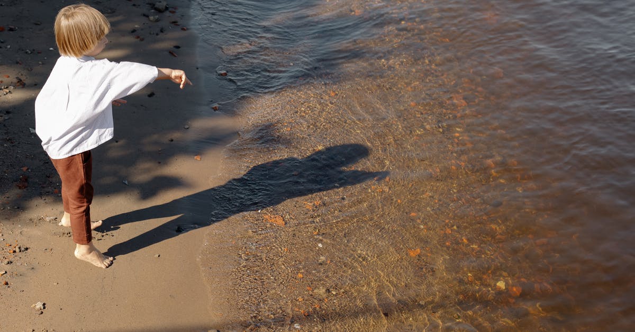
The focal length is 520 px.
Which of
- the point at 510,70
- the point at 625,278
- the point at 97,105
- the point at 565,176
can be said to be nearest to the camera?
the point at 97,105

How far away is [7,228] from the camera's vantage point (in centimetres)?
395

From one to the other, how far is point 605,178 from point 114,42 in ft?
18.5

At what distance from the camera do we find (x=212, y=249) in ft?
13.6

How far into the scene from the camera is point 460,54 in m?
6.98

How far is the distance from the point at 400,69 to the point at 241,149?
2.57 m

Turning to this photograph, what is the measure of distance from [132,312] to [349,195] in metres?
2.15

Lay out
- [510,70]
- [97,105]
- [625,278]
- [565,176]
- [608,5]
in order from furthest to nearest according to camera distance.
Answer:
[608,5]
[510,70]
[565,176]
[625,278]
[97,105]

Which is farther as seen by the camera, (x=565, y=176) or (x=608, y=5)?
(x=608, y=5)

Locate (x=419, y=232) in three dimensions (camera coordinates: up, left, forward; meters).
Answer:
(-0.57, -0.88, 4.52)

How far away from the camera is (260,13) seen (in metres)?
8.05

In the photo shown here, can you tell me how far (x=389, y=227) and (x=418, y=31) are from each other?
3.97 metres

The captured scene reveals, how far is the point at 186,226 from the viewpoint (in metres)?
4.29

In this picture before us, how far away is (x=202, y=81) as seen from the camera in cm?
611

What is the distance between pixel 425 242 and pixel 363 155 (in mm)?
1254

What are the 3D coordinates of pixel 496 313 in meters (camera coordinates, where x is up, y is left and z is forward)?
(-1.10, -1.33, 3.88)

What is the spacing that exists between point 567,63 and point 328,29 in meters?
3.30

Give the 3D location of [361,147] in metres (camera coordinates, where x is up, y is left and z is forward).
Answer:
(0.19, -0.46, 5.42)

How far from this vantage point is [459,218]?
4676 millimetres

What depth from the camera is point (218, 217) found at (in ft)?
14.6

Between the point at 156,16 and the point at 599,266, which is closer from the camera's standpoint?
the point at 599,266

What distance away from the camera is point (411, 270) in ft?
13.6

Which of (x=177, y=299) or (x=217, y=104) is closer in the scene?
(x=177, y=299)
